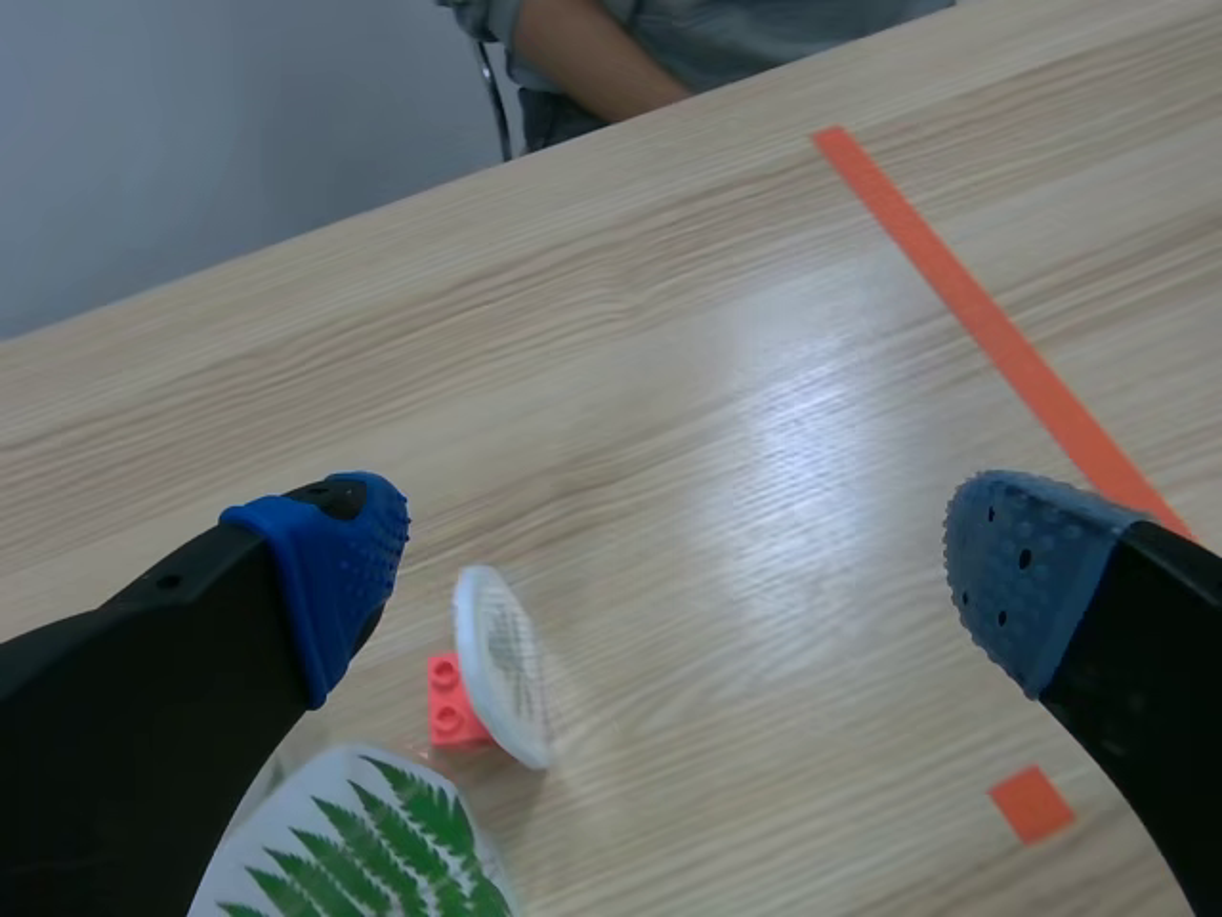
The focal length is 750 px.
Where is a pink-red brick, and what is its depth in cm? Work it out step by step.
Position in the image: (447, 700)
Opposite edges: (427, 663), (465, 749)
Size in pixels = sqrt((465 - 427)^2 + (749 - 663)^2) = 94 px
Physical size ≈ 3.3 cm
Depth = focal length * physical size / size in pixels = 750 * 3.3 / 94 = 26.3 cm
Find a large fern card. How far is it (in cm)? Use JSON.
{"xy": [363, 845], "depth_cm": 24.6}
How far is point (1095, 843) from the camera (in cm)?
24.0
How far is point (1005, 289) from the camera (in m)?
0.35
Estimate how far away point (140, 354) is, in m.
0.39
